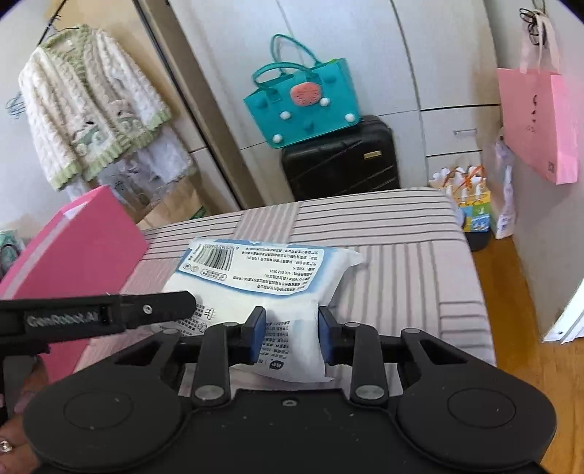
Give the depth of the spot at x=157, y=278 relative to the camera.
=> approximately 28.6 cm
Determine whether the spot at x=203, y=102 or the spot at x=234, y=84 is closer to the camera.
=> the spot at x=234, y=84
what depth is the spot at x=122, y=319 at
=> approximately 10.1 cm
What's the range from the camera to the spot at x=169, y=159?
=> approximately 110.3 cm
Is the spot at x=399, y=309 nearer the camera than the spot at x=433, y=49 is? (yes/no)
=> yes
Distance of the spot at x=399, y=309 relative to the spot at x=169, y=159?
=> approximately 121.2 cm
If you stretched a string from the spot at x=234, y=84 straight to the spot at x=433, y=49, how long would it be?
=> approximately 70.5 cm
